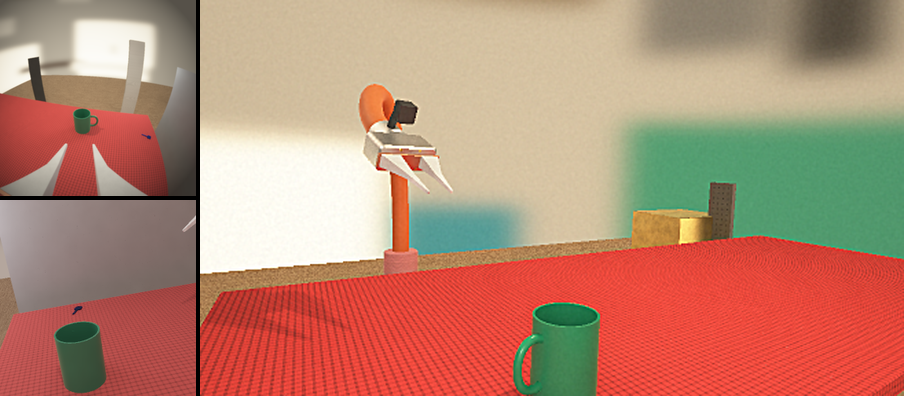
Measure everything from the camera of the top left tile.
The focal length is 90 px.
Operator: Kindly provide the distance between the spot at (162, 143) and the key at pixel (148, 136).
(A) 0.374 meters
(B) 0.091 meters
(C) 0.233 meters
(D) 0.146 meters
Robot: (C) 0.233 meters
Operator: Distance of the spot at (71, 166) relative to the spot at (123, 168)?
(A) 0.306 meters
(B) 0.191 meters
Robot: (B) 0.191 meters
Operator: Range to the key at pixel (148, 136)?
(A) 0.687 meters
(B) 0.395 meters
(C) 0.227 meters
Robot: (B) 0.395 meters
Operator: From the camera, how far is the spot at (55, 99)?
(A) 0.576 meters
(B) 1.183 meters
(C) 2.429 meters
Robot: (C) 2.429 meters
Operator: what depth is the mug at pixel (83, 123) at
(A) 0.612 meters
(B) 0.381 meters
Robot: (B) 0.381 meters
